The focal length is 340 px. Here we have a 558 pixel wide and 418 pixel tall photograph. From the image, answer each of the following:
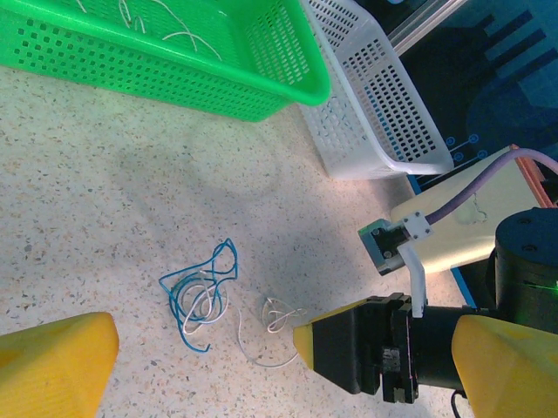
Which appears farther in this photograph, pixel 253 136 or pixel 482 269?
pixel 482 269

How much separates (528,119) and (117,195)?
2.230 feet

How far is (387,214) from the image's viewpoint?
572 millimetres

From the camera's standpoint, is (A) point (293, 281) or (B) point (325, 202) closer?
(A) point (293, 281)

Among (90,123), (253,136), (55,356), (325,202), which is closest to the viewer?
(55,356)

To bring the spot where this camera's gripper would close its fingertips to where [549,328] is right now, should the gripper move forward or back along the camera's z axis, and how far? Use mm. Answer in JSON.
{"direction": "forward", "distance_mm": 85}

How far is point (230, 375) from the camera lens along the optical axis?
11.02 inches

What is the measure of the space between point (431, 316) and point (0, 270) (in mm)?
289

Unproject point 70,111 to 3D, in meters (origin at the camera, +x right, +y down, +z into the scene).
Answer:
(-0.179, -0.083, 0.288)

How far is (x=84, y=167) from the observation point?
27.5cm

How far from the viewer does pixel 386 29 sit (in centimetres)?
72.4

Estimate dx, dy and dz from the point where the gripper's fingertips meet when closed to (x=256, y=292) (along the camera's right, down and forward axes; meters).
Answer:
(-0.023, 0.048, 0.240)

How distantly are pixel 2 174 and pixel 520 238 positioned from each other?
338 mm

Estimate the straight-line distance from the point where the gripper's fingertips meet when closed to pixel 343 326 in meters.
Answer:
0.165

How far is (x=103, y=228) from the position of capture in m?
0.265

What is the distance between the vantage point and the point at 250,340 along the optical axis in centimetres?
30.6

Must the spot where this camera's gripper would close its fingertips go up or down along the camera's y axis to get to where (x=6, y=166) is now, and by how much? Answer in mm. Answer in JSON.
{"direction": "up", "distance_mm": 64}

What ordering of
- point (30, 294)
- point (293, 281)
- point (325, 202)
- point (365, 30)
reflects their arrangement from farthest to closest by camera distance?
point (365, 30), point (325, 202), point (293, 281), point (30, 294)

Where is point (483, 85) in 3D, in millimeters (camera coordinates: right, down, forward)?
(395, -237, 649)

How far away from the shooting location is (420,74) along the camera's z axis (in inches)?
28.91

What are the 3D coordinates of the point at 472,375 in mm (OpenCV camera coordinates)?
(49, 42, 85)

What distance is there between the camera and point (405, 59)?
75.5 cm

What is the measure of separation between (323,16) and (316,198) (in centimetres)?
35.2

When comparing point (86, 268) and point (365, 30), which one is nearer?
point (86, 268)

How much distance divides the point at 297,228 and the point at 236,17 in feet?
1.082

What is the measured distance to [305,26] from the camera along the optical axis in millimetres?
441

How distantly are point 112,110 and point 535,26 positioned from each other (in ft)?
2.299
